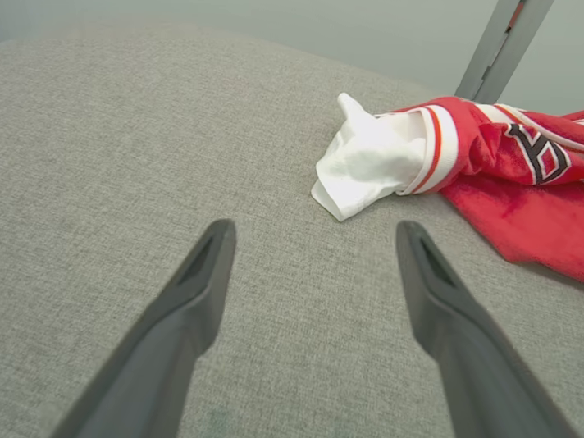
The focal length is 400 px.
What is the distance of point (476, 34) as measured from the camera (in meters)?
0.643

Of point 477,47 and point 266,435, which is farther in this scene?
point 477,47

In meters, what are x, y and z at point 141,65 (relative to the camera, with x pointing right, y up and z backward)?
(-0.126, 0.130, -0.334)

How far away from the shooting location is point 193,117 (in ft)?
0.930

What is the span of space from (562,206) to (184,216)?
0.774ft

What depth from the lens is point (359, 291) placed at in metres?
0.202

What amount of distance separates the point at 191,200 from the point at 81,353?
9.5 cm

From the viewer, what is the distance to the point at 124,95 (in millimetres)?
293

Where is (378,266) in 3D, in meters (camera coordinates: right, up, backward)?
(0.047, -0.026, -0.213)

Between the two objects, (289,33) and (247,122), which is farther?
(289,33)

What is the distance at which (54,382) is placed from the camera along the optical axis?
15.5 centimetres

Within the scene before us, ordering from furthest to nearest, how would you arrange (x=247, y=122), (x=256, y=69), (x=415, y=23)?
1. (x=415, y=23)
2. (x=256, y=69)
3. (x=247, y=122)

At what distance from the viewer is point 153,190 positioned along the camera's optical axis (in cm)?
22.7

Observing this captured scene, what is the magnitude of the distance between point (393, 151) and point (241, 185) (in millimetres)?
91

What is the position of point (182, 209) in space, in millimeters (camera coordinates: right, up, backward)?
(-60, 5, -220)

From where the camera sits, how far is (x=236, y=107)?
30.3 cm

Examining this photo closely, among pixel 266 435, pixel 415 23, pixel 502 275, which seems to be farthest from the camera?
pixel 415 23

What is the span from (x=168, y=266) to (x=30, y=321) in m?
0.060

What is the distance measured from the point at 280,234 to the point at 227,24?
2.059 feet

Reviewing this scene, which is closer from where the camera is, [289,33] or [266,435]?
[266,435]

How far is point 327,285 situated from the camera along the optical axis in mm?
201

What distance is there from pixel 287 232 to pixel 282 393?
0.280 feet

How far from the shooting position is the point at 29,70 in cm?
30.6
